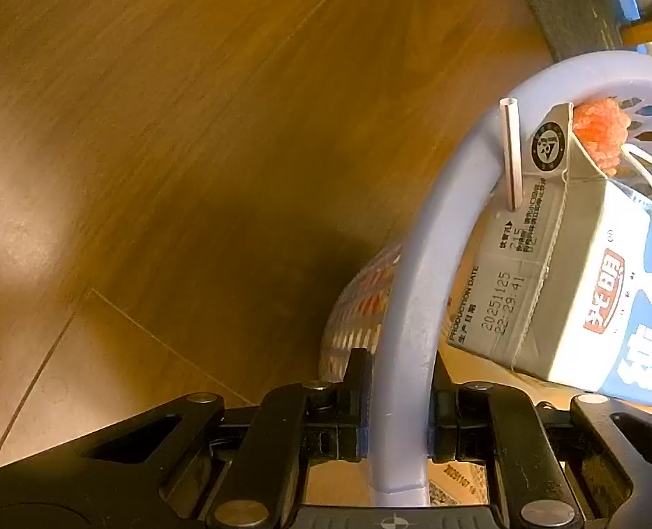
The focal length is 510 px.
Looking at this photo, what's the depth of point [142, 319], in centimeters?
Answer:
Depth: 23.6 centimeters.
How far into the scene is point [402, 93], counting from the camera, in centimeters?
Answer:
34.5 centimeters.
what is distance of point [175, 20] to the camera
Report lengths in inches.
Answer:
Close to 9.1 inches.
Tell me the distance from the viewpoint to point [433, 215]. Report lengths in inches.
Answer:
That's 4.1 inches.
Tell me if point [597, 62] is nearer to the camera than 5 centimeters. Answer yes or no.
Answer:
No.
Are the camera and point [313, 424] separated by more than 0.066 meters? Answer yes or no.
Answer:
Yes.
